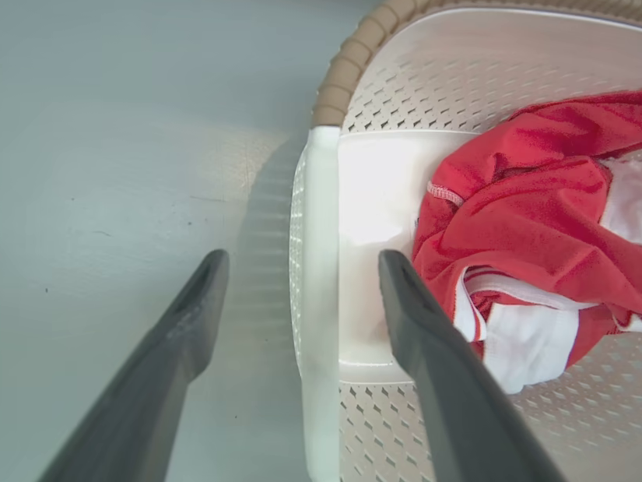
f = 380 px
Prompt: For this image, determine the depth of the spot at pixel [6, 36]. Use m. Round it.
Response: 0.19m.

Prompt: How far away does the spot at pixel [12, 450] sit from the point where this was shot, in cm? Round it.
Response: 20cm.

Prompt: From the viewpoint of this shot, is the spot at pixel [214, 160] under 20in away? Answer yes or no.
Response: Yes.

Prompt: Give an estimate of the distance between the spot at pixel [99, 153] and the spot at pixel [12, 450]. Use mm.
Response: 176mm.

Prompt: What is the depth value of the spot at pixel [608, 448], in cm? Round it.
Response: 21cm.

